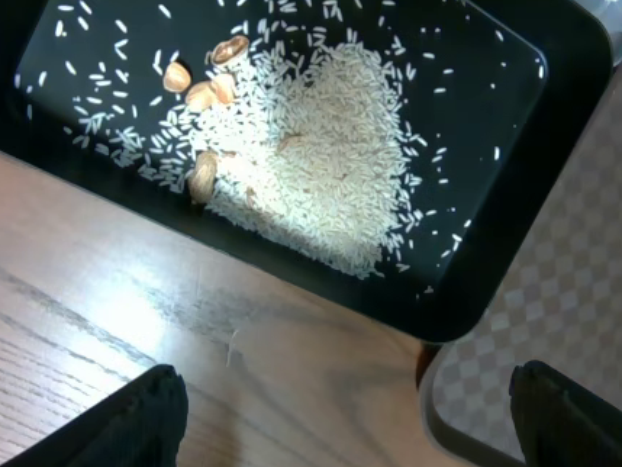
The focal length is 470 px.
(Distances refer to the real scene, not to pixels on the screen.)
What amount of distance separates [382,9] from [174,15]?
10.6 centimetres

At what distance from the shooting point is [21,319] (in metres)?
0.257

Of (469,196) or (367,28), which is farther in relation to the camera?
(469,196)

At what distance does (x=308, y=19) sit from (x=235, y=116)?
63 mm

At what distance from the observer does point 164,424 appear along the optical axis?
0.093m

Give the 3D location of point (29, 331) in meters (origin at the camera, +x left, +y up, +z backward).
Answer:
(0.147, -0.051, -0.258)

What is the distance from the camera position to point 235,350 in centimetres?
27.7

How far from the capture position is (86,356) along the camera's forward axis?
0.265m

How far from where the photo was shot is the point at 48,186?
0.245m

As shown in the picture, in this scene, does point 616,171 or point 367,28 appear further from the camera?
point 616,171

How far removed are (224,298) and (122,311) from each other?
0.177 ft

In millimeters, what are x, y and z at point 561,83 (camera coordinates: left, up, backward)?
(-143, 86, -256)

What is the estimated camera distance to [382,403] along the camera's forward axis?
0.297 meters

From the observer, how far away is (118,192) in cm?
22.8

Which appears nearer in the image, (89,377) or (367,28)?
(367,28)

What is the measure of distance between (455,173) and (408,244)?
50 millimetres

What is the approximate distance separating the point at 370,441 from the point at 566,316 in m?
0.152

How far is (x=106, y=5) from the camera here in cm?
22.9

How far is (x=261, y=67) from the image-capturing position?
0.243m

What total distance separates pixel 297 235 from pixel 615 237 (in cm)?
20.8

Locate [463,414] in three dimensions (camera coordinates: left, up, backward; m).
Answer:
(-0.100, -0.118, -0.303)
